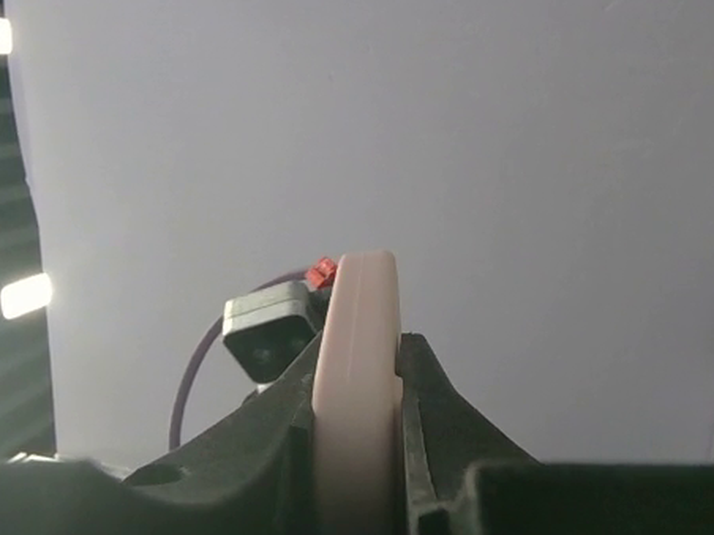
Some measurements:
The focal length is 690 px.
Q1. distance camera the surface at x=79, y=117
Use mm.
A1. 843 mm

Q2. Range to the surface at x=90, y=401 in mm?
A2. 979 mm

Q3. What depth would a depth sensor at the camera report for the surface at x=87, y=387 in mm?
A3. 972 mm

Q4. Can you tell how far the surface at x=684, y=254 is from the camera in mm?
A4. 674 mm

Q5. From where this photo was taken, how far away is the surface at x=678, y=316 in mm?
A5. 696 mm

